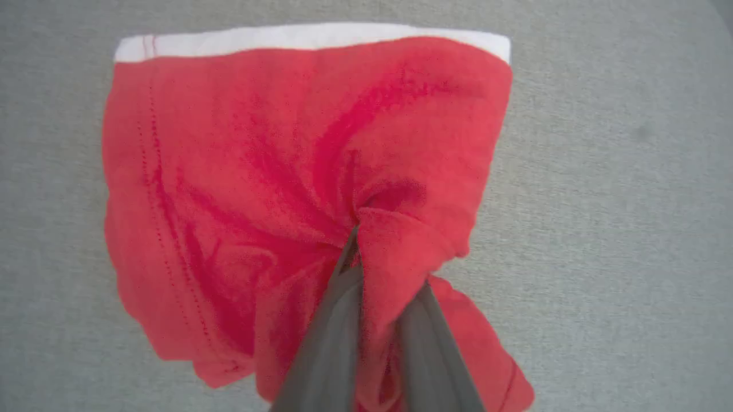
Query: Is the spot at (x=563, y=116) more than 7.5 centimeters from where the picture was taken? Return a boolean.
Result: True
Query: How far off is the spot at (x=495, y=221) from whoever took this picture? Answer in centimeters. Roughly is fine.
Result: Depth: 17 centimeters.
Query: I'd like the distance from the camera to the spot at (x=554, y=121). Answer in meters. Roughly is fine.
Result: It's roughly 0.18 meters from the lens.
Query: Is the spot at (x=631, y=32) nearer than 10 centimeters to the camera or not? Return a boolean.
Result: False
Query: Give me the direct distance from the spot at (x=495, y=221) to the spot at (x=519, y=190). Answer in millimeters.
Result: 26 millimeters or so.
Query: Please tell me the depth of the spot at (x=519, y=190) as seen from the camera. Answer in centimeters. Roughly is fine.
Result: About 17 centimeters from the camera.
